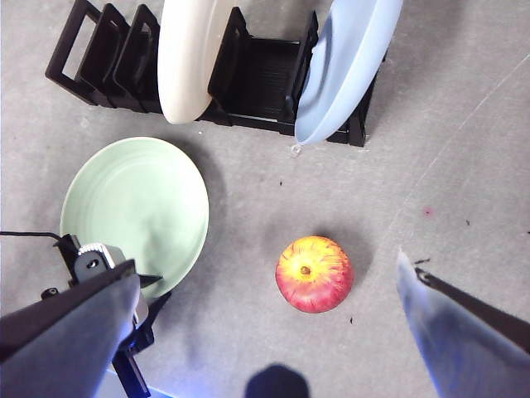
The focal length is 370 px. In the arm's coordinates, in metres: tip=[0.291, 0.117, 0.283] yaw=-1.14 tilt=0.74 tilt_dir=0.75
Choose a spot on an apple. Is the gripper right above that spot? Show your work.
Apple: at (315, 274)
Spot straight below the gripper: (335, 303)
Offset right in the picture ≈ -0.016 m
Offset up in the picture ≈ 0.024 m
Picture right, in the arm's axes = (cos(yaw), sin(yaw)) = (cos(-1.14), sin(-1.14)) = (0.418, -0.909)
Picture up, in the arm's axes = (-sin(yaw), cos(yaw)) = (0.909, 0.418)
Move = offset right * picture right + offset up * picture up = -0.016 * (0.418, -0.909) + 0.024 * (0.909, 0.418) = (0.015, 0.025) m
New position = tip + move = (0.291, 0.117) + (0.015, 0.025) = (0.306, 0.142) m
Length of the move = sqrt(0.015^2 + 0.025^2) = 0.029 m
Lined up (within 0.02 m)? 0.029 >= 0.02, so no
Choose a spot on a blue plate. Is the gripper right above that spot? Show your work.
Blue plate: at (348, 67)
Spot straight below the gripper: (335, 303)
Offset right in the picture ≈ 0.027 m
Offset up in the picture ≈ 0.162 m
Picture right, in the arm's axes = (cos(yaw), sin(yaw)) = (cos(-1.14), sin(-1.14)) = (0.418, -0.909)
Picture up, in the arm's axes = (-sin(yaw), cos(yaw)) = (0.909, 0.418)
Move = offset right * picture right + offset up * picture up = 0.027 * (0.418, -0.909) + 0.162 * (0.909, 0.418) = (0.159, 0.043) m
New position = tip + move = (0.291, 0.117) + (0.159, 0.043) = (0.450, 0.160) m
Length of the move = sqrt(0.159^2 + 0.043^2) = 0.165 m
Lined up (within 0.02 m)? 0.165 >= 0.02, so no
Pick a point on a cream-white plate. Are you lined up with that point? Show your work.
Cream-white plate: at (186, 58)
Spot straight below the gripper: (335, 303)
Offset right in the picture ≈ -0.106 m
Offset up in the picture ≈ 0.195 m
Picture right, in the arm's axes = (cos(yaw), sin(yaw)) = (cos(-1.14), sin(-1.14)) = (0.418, -0.909)
Picture up, in the arm's axes = (-sin(yaw), cos(yaw)) = (0.909, 0.418)
Move = offset right * picture right + offset up * picture up = -0.106 * (0.418, -0.909) + 0.195 * (0.909, 0.418) = (0.133, 0.178) m
New position = tip + move = (0.291, 0.117) + (0.133, 0.178) = (0.424, 0.295) m
Length of the move = sqrt(0.133^2 + 0.178^2) = 0.222 m
Lined up (within 0.02 m)? 0.222 >= 0.02, so no
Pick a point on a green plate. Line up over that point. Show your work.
Green plate: at (133, 208)
Spot straight below the gripper: (335, 303)
Offset right in the picture ≈ -0.255 m
Offset up in the picture ≈ 0.118 m
Picture right, in the arm's axes = (cos(yaw), sin(yaw)) = (cos(-1.14), sin(-1.14)) = (0.418, -0.909)
Picture up, in the arm's axes = (-sin(yaw), cos(yaw)) = (0.909, 0.418)
Move = offset right * picture right + offset up * picture up = -0.255 * (0.418, -0.909) + 0.118 * (0.909, 0.418) = (0.001, 0.281) m
New position = tip + move = (0.291, 0.117) + (0.001, 0.281) = (0.292, 0.398) m
Length of the move = sqrt(0.001^2 + 0.281^2) = 0.281 m
Lined up before the move (within 0.02 m)? 0.281 >= 0.02, so no
